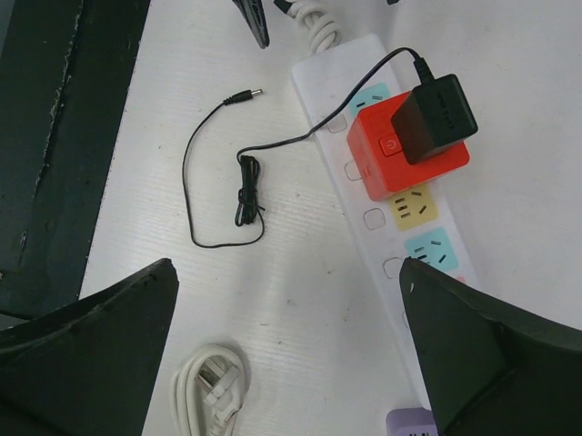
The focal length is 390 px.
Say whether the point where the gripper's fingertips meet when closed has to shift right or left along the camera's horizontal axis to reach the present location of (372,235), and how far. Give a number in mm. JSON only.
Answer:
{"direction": "right", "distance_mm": 66}

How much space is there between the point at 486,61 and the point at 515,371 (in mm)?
342

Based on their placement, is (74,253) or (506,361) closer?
(506,361)

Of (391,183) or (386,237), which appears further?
(386,237)

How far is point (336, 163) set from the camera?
0.319m

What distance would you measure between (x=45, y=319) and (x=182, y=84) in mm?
307

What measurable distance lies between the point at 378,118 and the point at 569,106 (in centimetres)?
20.3

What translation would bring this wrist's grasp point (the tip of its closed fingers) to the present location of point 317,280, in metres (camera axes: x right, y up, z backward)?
(0.024, -0.034, -0.188)

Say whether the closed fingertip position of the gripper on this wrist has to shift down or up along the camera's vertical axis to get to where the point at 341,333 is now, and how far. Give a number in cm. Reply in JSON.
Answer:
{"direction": "down", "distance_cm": 8.0}

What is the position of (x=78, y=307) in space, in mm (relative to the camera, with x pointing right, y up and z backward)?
(-53, -22, -97)

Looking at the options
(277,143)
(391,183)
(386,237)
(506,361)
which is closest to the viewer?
(506,361)

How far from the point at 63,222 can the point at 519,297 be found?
40.8 centimetres

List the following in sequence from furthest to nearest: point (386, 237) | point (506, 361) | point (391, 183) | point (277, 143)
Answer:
1. point (277, 143)
2. point (386, 237)
3. point (391, 183)
4. point (506, 361)

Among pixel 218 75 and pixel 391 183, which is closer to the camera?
pixel 391 183

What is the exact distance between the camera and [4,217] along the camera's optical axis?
35.8 centimetres

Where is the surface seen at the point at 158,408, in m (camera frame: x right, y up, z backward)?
(-0.115, -0.165, -0.337)

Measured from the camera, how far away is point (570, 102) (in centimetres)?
33.7

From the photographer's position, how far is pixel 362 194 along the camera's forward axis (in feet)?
1.041

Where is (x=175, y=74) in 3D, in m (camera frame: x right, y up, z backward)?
(-0.105, 0.131, -0.359)

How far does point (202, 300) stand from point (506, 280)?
0.859ft

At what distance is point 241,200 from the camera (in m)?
0.333

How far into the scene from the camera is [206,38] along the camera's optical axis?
359mm

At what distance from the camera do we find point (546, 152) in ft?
1.100

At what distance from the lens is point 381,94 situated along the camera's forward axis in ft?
1.049

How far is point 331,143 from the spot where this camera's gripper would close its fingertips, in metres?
0.191

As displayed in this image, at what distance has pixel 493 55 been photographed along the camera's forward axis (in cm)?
34.4

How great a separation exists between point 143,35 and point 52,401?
36.5 cm
